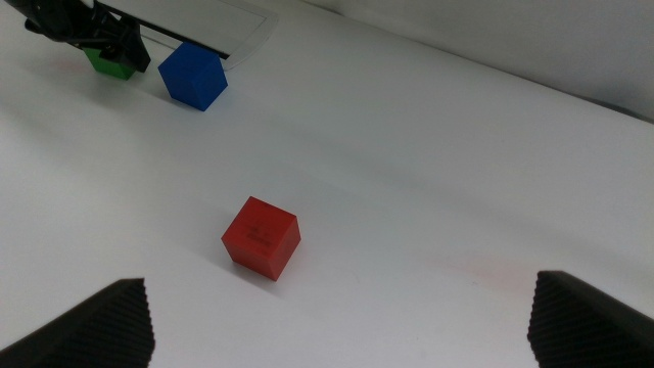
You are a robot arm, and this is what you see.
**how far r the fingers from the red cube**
roughly 28.9 centimetres

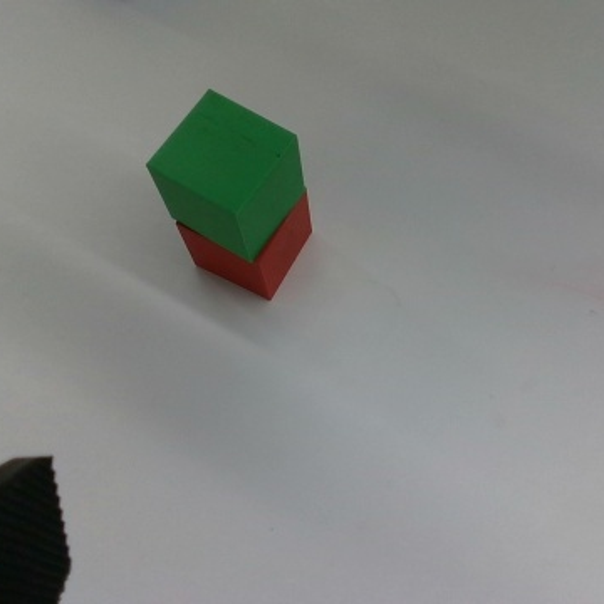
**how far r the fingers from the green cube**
roughly 24.5 centimetres

